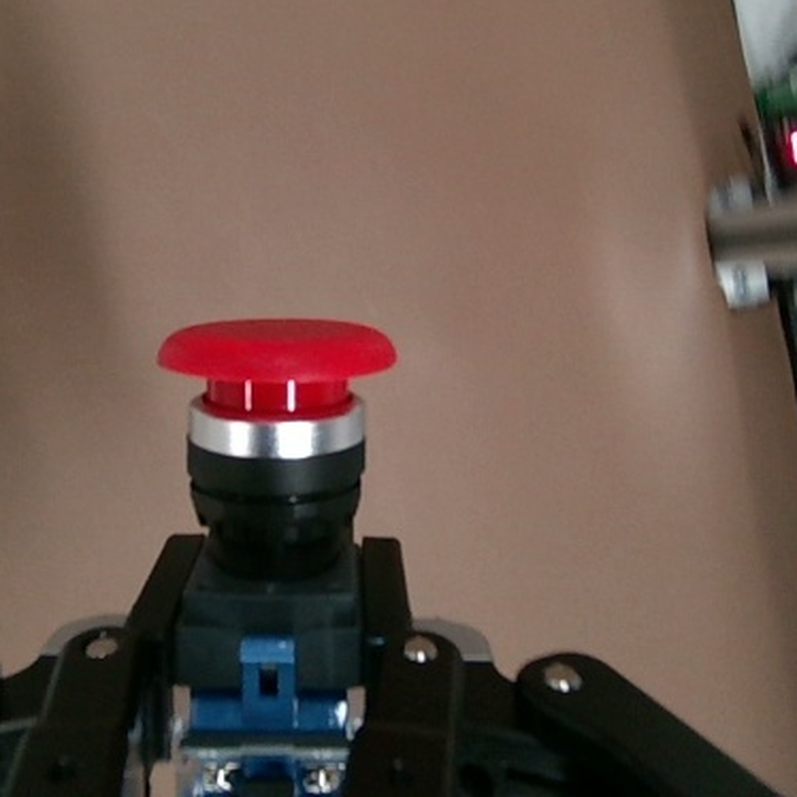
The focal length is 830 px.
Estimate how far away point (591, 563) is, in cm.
51.4
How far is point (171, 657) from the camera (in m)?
0.126
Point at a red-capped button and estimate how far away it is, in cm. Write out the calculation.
Position in the image: (286, 369)
Opposite edges: (171, 369), (384, 369)
Apparent span = 384 − 171 = 213 px
Real span ≈ 3.4 cm
Distance = focal length × real span ÷ apparent span = 830 × 3.4 ÷ 213 = 13.2 cm
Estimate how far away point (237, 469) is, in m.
0.124
